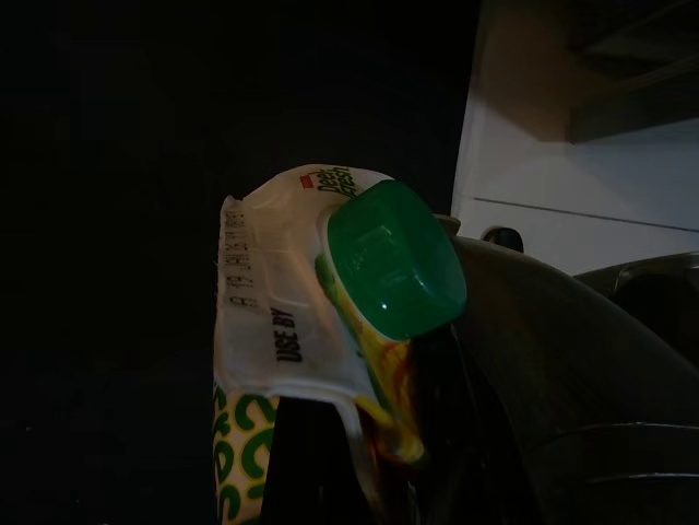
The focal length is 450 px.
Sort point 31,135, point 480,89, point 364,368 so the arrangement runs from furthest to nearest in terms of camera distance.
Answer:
1. point 480,89
2. point 31,135
3. point 364,368

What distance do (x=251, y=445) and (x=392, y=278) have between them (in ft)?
0.118

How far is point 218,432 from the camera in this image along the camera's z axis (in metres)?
0.077

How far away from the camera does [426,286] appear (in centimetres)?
6.8

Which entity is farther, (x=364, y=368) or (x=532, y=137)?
(x=532, y=137)

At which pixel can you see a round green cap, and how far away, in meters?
(393,257), 0.069 meters

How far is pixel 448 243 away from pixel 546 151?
600 millimetres

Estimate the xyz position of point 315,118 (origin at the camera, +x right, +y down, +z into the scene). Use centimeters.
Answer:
(-3.8, -14.3, 45.2)

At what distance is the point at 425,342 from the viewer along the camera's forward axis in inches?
3.03

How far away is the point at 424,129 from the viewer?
0.480 metres

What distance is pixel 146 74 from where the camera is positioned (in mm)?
416

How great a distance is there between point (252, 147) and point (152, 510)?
38.6 cm

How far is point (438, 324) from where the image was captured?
72 mm

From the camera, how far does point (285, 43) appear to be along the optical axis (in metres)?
0.439

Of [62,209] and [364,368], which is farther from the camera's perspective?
[62,209]

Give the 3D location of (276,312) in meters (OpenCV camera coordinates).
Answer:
(-0.012, 0.008, 0.071)

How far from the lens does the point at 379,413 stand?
2.64 inches

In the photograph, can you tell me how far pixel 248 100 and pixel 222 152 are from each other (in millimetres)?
58
